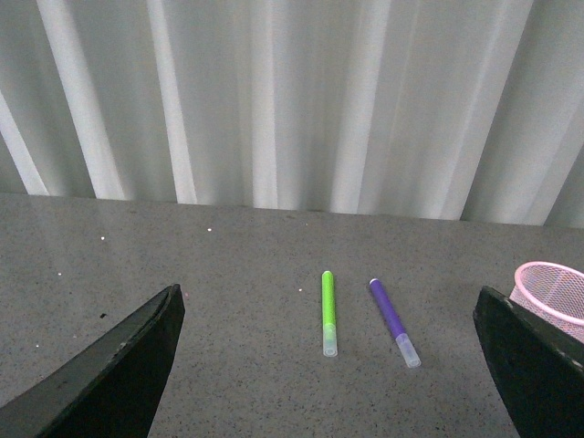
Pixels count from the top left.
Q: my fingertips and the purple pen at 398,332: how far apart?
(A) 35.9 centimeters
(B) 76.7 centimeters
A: A
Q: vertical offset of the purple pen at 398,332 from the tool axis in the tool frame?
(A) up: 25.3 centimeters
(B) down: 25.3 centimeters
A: B
